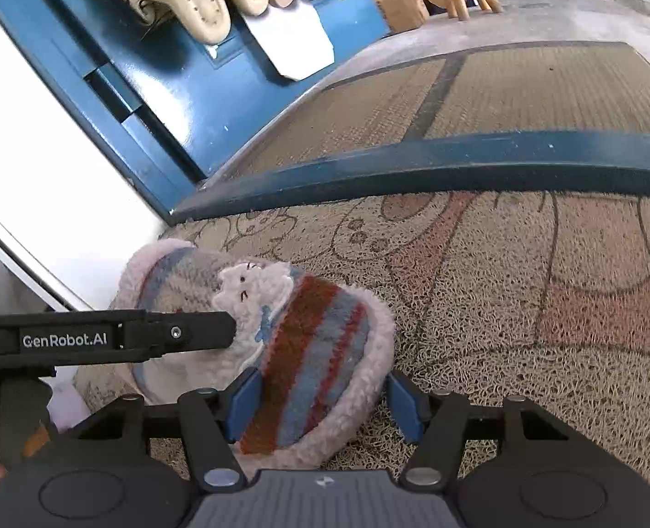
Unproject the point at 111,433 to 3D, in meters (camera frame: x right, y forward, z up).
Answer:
(-0.054, 0.066, -0.041)

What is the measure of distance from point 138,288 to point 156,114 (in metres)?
0.488

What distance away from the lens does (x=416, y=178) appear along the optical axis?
275 mm

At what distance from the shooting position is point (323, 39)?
2.403ft

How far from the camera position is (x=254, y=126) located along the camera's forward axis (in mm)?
682

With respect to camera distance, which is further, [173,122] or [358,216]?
[173,122]

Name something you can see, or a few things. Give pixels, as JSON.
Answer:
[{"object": "white wall", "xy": [22, 172]}]

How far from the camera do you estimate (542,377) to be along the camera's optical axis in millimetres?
135

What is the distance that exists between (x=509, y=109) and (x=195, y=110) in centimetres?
54.1

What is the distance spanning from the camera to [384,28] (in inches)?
37.77

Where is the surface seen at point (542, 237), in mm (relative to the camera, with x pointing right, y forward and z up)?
(139, 188, 20)

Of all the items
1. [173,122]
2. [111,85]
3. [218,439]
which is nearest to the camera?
[218,439]

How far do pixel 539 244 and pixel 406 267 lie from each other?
0.092 metres

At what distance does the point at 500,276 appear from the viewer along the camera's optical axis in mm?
187

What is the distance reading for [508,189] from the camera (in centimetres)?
22.9

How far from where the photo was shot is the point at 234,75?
625 mm

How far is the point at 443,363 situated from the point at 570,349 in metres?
0.070

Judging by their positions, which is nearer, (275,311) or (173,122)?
(275,311)
